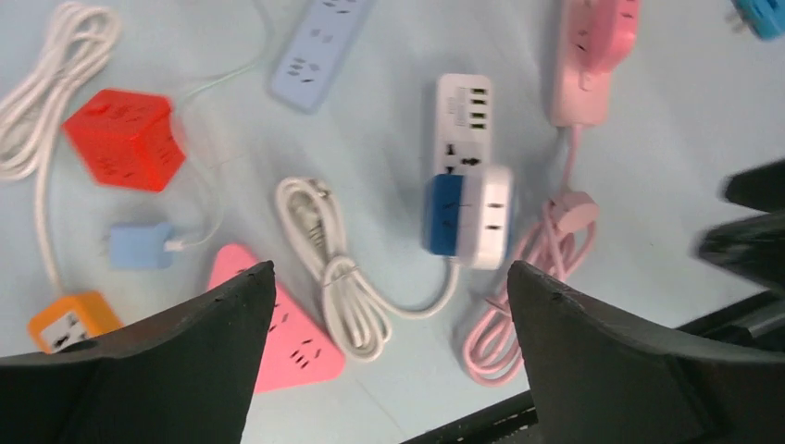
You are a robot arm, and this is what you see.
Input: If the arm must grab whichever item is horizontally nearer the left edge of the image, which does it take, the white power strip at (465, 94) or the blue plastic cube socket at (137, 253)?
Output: the blue plastic cube socket
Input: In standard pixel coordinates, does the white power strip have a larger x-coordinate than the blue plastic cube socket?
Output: yes
